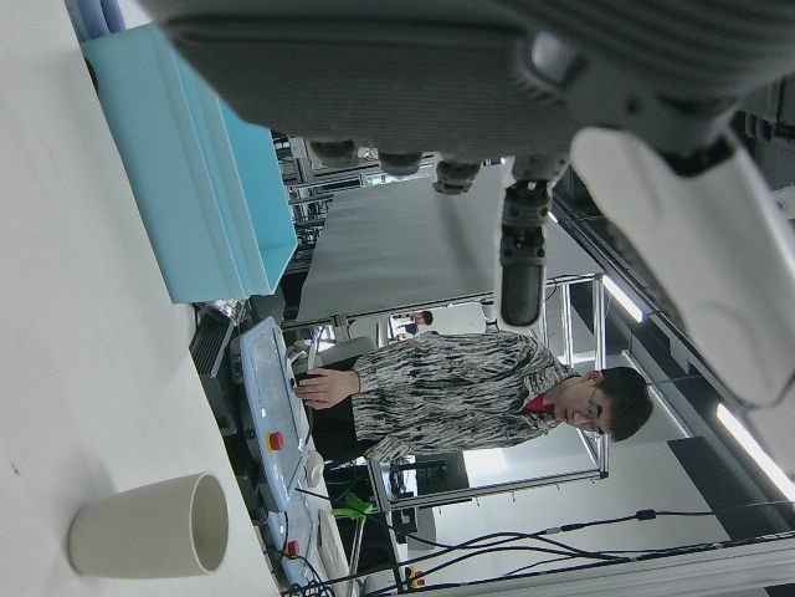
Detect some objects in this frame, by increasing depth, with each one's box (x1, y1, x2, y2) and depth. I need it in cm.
beige cup: [68, 473, 229, 578]; 42.5 cm
light blue box: [82, 25, 297, 302]; 64.1 cm
red emergency stop button: [267, 432, 284, 451]; 91.0 cm

